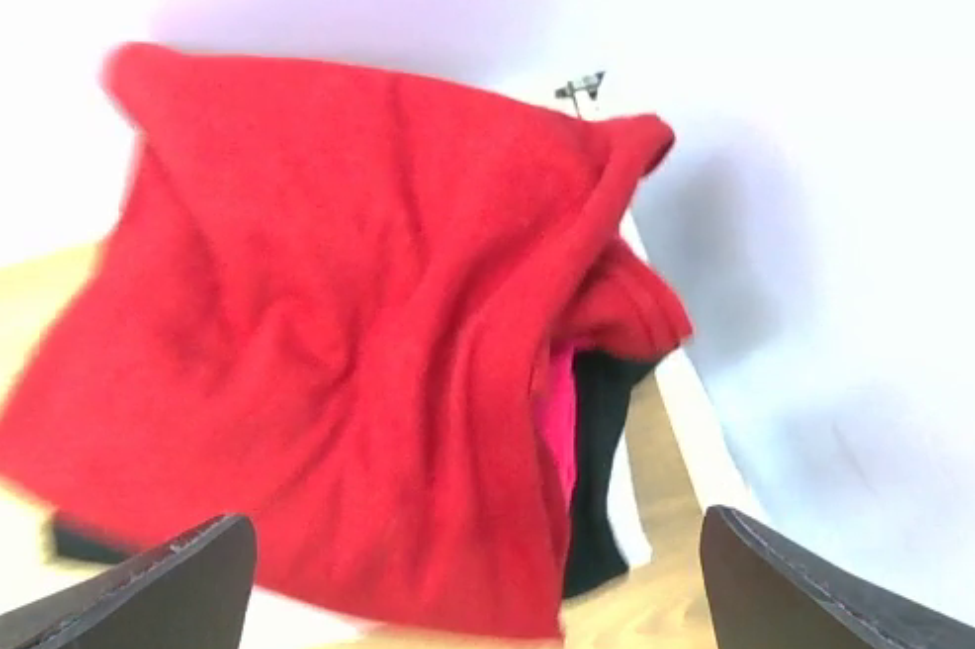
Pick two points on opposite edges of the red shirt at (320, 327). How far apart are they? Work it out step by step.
Physical span ≈ 22.2 cm
Edge pixels: (89, 280), (629, 392)
Span in the image = √((629 − 89)² + (392 − 280)²) = 551 px
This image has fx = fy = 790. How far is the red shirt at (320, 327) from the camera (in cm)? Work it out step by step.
Depth = focal length × physical span ÷ span in the image = 790 × 22.2 ÷ 551 = 31.8 cm
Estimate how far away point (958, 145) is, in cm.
20.5
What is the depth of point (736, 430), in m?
0.411
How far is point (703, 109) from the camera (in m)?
0.333
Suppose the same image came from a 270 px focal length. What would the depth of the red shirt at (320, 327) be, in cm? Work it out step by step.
Depth = focal length × physical span ÷ span in the image = 270 × 22.2 ÷ 551 = 10.9 cm
